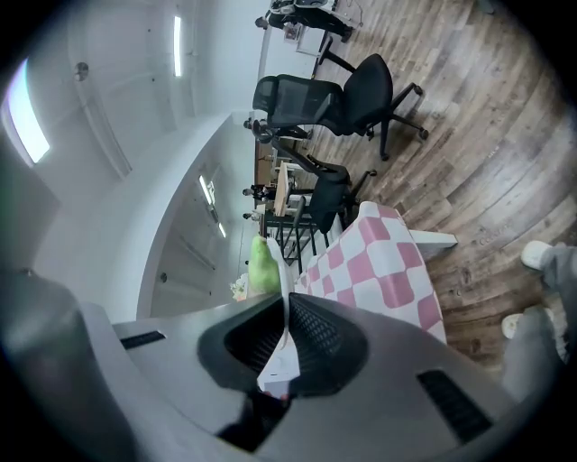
The depth gap between the point at (309, 115) and the farther point at (178, 238) is two hundred sixteen centimetres.
In terms of distance to the camera, between the point at (178, 279) and the point at (224, 150) the larger belongs to the point at (224, 150).
In this image, the depth of the point at (299, 104) is roughly seventy-eight centimetres.
